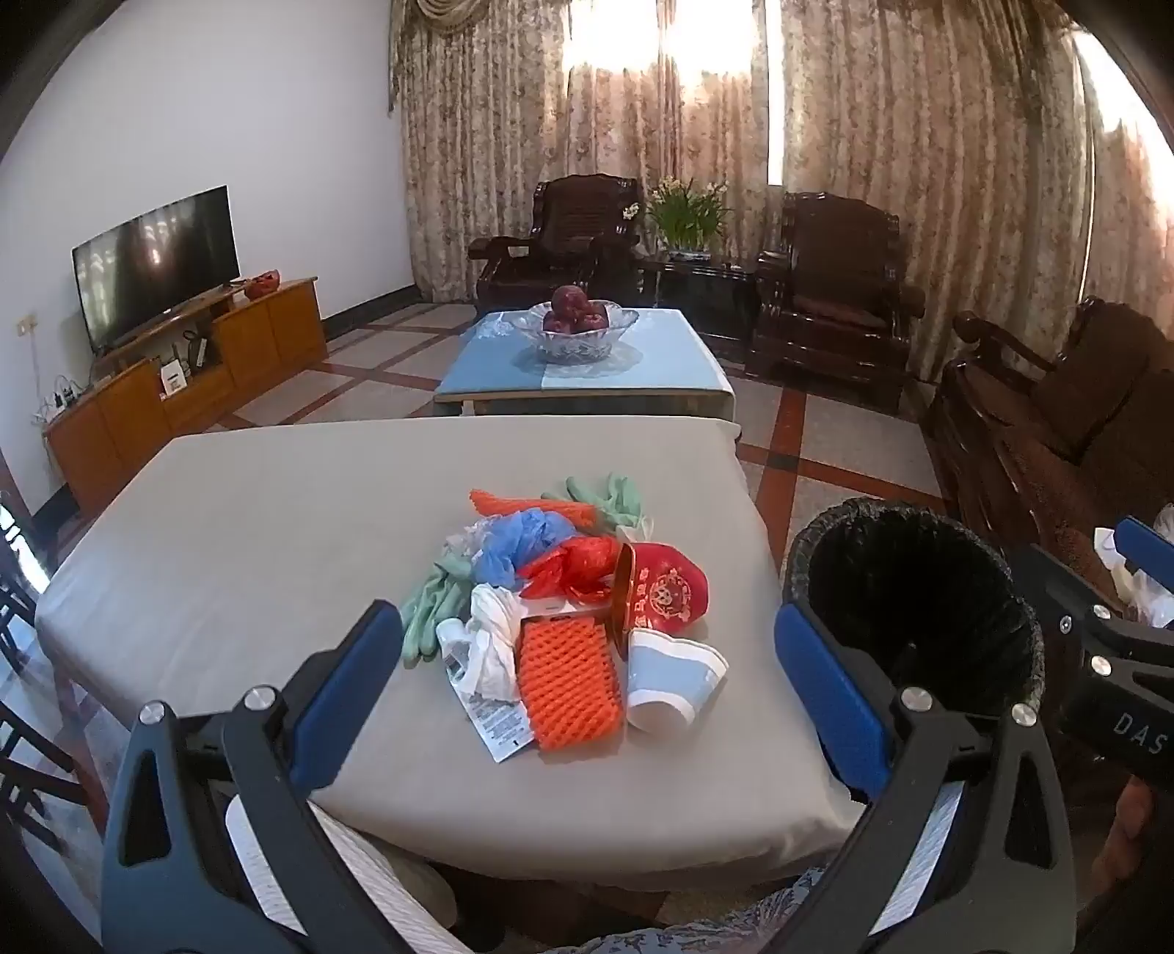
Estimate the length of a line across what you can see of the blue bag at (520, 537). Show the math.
True size ≈ 9.8 cm
Endpoints: (471, 580), (552, 510)
Size in the image = √((552 − 471)² + (580 − 510)²) = 107 px
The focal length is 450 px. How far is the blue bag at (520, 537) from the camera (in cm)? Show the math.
Distance from the camera = focal length × true size ÷ size in the image = 450 × 9.8 ÷ 107 = 41.2 cm
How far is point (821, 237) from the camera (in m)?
2.048
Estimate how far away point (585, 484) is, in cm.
57.5
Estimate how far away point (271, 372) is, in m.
2.323
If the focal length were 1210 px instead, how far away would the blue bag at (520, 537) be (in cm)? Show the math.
Distance from the camera = focal length × true size ÷ size in the image = 1210 × 9.8 ÷ 107 = 110.8 cm
